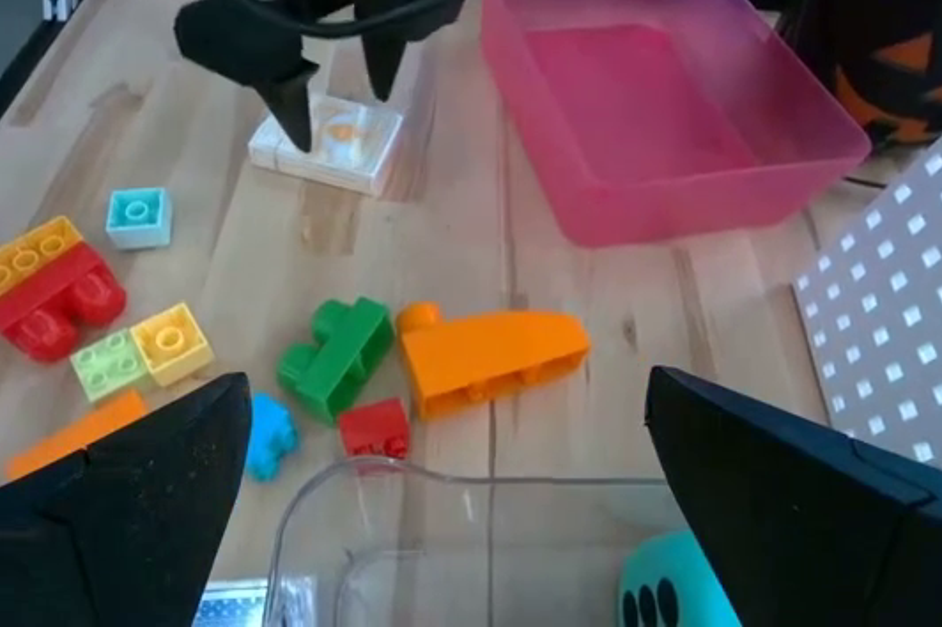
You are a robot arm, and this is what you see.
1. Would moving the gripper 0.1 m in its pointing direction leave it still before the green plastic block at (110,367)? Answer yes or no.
yes
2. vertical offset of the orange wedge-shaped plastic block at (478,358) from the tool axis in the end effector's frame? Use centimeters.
7.5 cm down
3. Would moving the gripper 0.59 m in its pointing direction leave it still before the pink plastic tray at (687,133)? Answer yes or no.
no
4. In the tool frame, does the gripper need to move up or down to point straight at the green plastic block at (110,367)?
down
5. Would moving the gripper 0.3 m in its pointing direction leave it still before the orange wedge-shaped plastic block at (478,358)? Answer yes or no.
no
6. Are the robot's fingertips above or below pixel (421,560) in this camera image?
above
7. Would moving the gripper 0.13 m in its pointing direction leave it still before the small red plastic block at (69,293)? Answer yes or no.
yes
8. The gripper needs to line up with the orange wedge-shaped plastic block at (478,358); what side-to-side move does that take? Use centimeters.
2.5 cm right
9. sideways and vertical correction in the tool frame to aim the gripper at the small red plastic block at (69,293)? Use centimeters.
19.7 cm left, 4.9 cm down
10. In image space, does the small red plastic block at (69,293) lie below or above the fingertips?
above
